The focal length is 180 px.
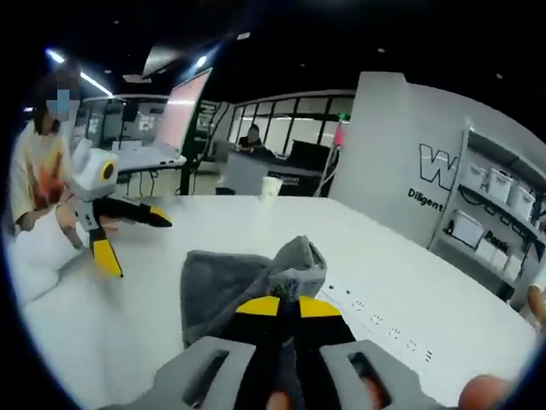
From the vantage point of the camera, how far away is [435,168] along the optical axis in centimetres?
160.3

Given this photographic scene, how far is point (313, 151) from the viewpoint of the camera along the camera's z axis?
355.9cm

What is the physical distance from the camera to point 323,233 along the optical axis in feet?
1.737

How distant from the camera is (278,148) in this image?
15.746 feet

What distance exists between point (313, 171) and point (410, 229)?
162.5 cm

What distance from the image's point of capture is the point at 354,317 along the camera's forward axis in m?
0.227

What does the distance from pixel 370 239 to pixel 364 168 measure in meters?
2.162

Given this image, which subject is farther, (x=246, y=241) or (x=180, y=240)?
(x=246, y=241)

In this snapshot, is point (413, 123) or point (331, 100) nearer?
point (413, 123)

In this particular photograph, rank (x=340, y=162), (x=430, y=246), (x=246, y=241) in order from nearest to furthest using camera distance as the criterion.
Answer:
(x=246, y=241) → (x=430, y=246) → (x=340, y=162)

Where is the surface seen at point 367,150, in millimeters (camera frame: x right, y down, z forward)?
(1362, -817, 2301)

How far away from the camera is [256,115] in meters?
5.605

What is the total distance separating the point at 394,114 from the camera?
1912 mm

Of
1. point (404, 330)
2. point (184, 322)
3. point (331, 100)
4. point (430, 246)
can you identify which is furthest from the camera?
point (331, 100)

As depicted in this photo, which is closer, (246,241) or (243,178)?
(246,241)

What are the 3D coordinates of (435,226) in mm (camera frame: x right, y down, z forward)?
(2047, 239, 1600)

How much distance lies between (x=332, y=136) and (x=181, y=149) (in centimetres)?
364.4

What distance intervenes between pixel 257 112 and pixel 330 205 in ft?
18.697

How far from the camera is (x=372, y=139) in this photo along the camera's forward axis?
7.307ft

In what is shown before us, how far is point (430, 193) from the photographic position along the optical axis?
65.77 inches

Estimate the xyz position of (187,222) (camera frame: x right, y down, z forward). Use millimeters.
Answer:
(-207, 41, 405)

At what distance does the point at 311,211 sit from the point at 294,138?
4027 mm

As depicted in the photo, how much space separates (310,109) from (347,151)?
2.056 meters
